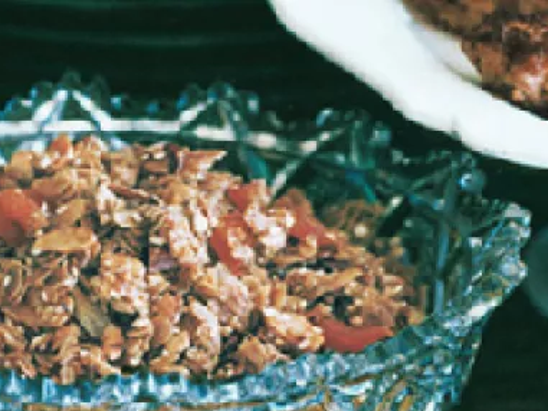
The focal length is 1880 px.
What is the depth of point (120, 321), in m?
0.46
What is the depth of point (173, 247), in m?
0.47
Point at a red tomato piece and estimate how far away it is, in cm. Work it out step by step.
Pixel: (351, 335)
Opposite edges: (324, 335), (390, 336)
Size in pixels = √((390 − 324)² + (336 − 335)²) = 66 px
Physical size ≈ 1.7 cm
Distance = focal length × physical size / size in pixels = 1880 × 1.7 / 66 = 48.4 cm
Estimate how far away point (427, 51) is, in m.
0.53
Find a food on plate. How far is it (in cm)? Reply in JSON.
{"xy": [105, 268], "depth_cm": 46.2}
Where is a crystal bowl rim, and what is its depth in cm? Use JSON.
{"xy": [107, 385], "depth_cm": 41.7}
